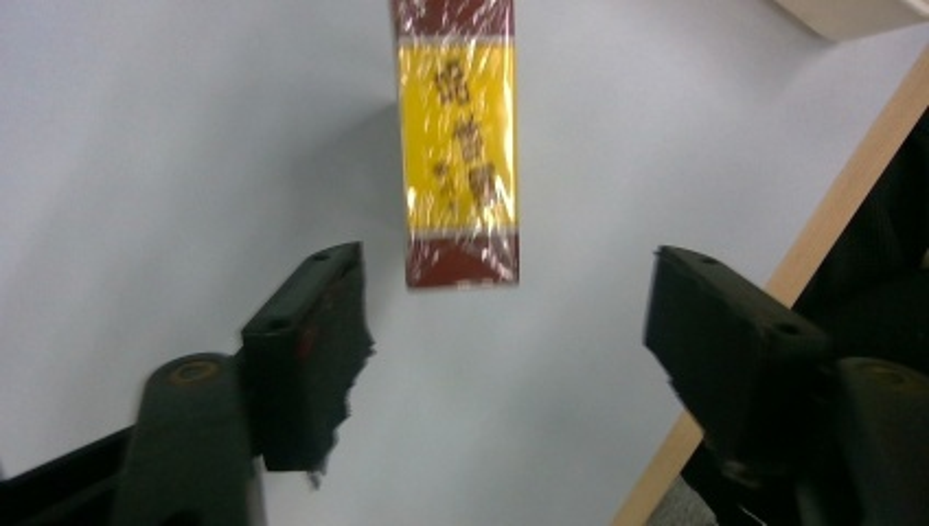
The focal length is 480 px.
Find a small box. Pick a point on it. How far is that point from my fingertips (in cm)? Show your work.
Where the fingertips would meet: at (505, 294), depth ≈ 11.4 cm
Small box: at (459, 143), depth ≈ 9.3 cm
Forward = object depth - fingertip depth = 9.3 - 11.4 = -2.1 cm
Right of the fingertips ≈ -1.1 cm
Down from the fingertips ≈ -3.1 cm
Distance = √(forward² + right² + down²) = √((-2.1)² + (-1.1)² + (-3.1)²) = 3.9 cm
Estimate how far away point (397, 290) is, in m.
0.219
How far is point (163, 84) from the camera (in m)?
0.197
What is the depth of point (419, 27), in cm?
8.9
